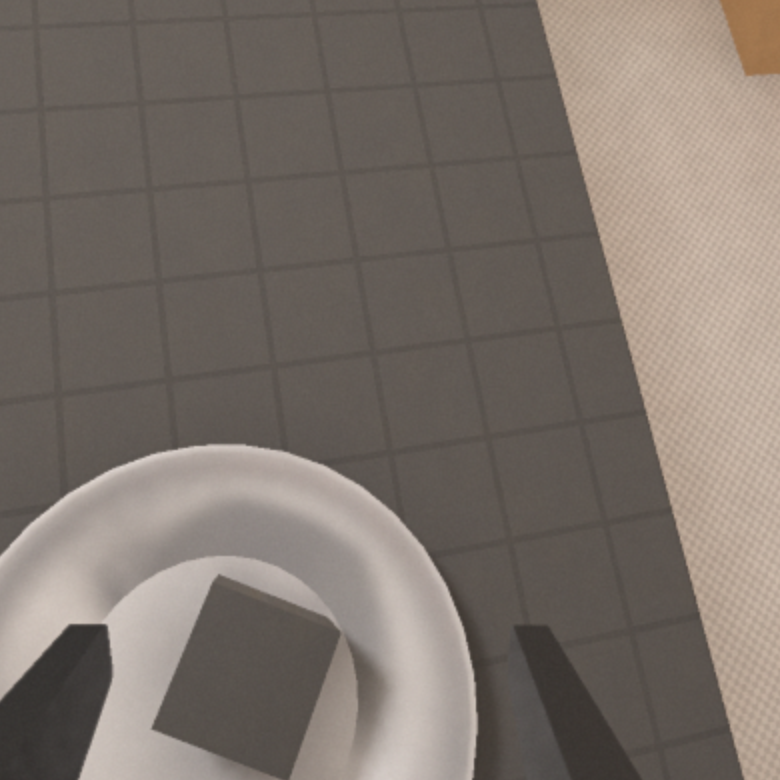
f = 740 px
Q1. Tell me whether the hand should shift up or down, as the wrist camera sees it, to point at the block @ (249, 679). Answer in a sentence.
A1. Move the hand down.

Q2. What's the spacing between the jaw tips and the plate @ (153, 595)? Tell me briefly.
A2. Looks like 13 cm.

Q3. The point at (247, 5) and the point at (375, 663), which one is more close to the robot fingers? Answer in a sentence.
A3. That's the point at (375, 663).

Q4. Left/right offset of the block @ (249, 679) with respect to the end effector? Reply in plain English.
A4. 2 cm to the left to line up with the block @ (249, 679).

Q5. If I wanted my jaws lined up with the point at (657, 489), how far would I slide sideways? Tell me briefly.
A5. About 12 cm to the right, I think.

